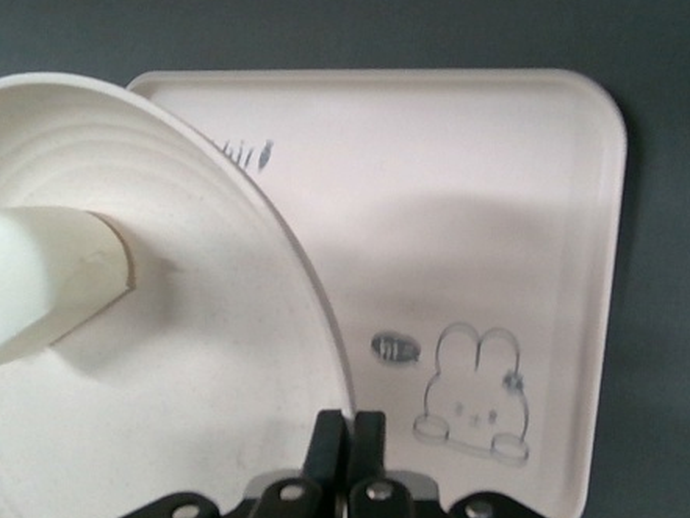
tray (x, y):
(468, 208)
the point at (0, 277) vs the plate at (186, 412) farther:
The plate at (186, 412).
camera-to-point at (443, 271) distance:
29.5 cm.
sensor-to-point at (196, 437) distance:
20.8 cm.
